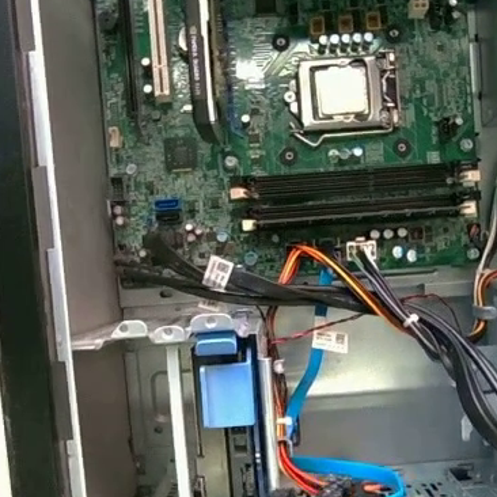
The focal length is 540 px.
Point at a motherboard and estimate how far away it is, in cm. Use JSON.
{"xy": [289, 105], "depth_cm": 35.3}
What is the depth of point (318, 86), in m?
0.350
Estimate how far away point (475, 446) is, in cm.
38.4
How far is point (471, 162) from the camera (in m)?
0.346
